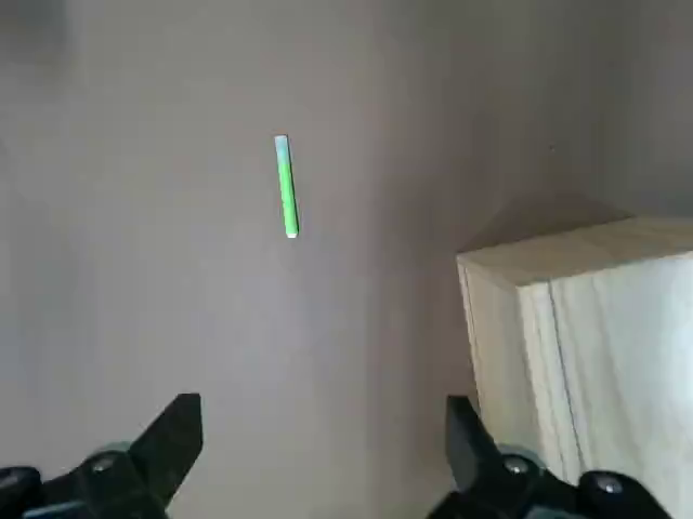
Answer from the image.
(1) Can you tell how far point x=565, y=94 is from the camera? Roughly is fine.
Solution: 54 cm
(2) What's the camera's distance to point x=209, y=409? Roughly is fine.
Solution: 60 cm
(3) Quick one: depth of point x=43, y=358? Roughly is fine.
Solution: 59 cm
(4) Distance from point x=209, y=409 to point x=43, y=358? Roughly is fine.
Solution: 24 cm
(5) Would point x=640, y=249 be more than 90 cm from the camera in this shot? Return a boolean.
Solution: false
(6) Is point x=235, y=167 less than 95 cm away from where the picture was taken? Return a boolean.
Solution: true
